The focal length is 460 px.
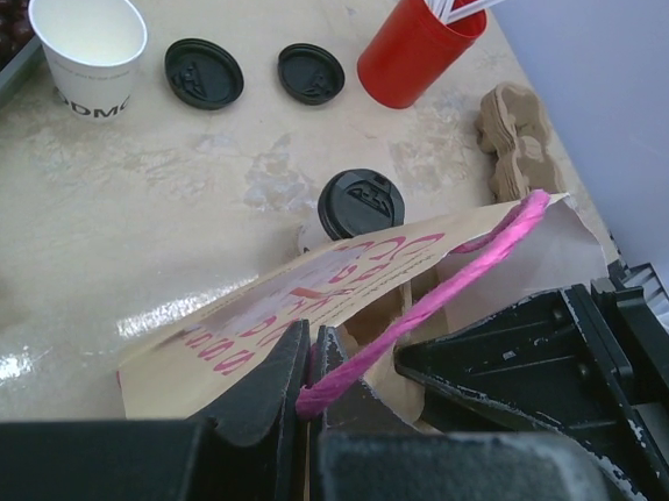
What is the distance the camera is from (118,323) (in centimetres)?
42.2

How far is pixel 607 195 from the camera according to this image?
837mm

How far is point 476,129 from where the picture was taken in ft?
2.410

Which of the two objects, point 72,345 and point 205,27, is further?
point 205,27

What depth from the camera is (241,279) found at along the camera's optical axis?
1.600ft

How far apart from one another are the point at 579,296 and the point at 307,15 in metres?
0.606

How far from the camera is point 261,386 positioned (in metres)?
0.088

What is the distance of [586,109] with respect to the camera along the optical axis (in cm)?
82.4

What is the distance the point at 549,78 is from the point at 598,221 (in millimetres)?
291

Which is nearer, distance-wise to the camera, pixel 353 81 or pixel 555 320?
pixel 555 320

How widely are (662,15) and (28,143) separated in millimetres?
886

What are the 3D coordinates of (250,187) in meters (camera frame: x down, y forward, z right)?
(-0.073, 0.527, -0.097)

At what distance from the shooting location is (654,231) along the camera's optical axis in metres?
0.790

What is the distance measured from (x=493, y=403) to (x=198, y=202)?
1.308 feet

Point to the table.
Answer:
[191, 192]

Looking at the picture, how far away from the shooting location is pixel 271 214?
52.7 cm

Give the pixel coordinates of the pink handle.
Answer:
(458, 276)

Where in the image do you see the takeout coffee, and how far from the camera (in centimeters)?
[361, 204], 43.8 centimeters

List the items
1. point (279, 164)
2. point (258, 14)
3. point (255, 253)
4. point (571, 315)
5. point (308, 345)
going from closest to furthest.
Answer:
point (308, 345) < point (571, 315) < point (255, 253) < point (279, 164) < point (258, 14)

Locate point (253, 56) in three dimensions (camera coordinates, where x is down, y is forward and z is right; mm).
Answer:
(-251, 587, -105)
